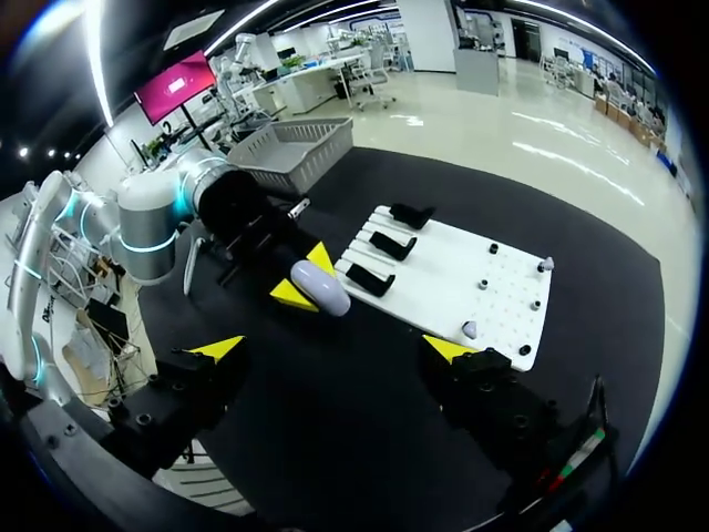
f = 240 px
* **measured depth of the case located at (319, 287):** 17.4 cm
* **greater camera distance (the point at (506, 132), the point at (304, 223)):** the point at (506, 132)
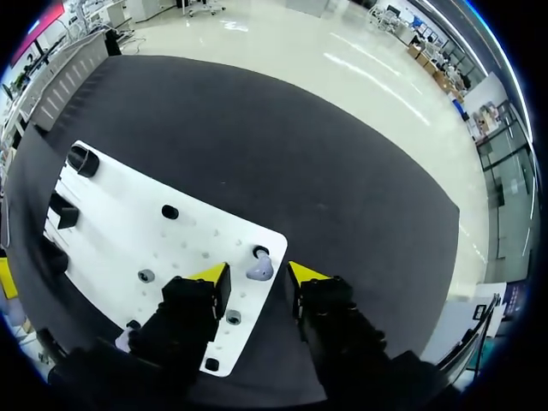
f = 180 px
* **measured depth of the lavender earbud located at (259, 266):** 10.9 cm
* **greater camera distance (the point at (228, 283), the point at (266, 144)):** the point at (266, 144)
